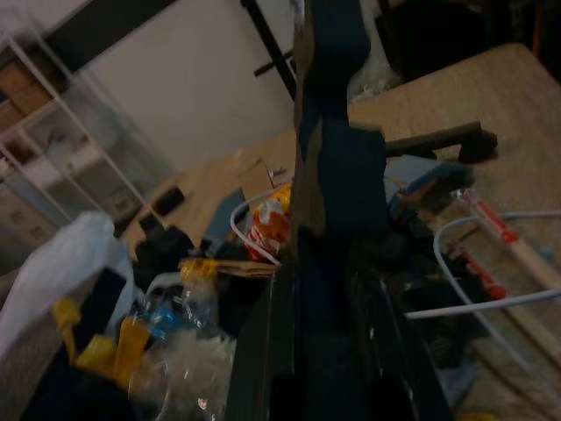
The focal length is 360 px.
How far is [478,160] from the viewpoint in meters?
0.337

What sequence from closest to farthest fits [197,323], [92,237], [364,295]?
[364,295], [197,323], [92,237]

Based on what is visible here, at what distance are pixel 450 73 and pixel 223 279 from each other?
42.5 centimetres

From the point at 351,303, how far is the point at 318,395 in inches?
1.10

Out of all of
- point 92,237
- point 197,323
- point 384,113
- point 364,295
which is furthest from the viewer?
point 384,113

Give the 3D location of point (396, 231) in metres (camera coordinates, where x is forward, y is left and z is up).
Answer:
(0.278, -0.086, -0.016)

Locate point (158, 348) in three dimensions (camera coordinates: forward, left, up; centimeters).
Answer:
(22.0, 7.8, -8.4)

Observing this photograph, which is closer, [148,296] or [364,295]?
[364,295]

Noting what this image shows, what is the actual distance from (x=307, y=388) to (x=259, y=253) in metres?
0.219

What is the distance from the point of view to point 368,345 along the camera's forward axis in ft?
0.239

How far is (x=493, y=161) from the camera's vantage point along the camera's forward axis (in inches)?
12.87

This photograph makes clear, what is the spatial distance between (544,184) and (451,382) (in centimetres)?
17.3

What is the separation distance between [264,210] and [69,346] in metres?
0.160

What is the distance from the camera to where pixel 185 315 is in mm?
234

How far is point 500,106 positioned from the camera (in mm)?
380

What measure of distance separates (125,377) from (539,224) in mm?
297

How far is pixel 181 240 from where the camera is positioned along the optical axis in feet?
1.400

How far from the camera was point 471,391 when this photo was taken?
0.677 ft

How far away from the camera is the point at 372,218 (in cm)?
9.6

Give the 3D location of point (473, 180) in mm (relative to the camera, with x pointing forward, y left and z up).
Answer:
(323, -169, 28)

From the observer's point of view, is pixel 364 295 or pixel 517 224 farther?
pixel 517 224

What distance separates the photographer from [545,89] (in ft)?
1.186

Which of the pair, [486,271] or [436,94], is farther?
[436,94]
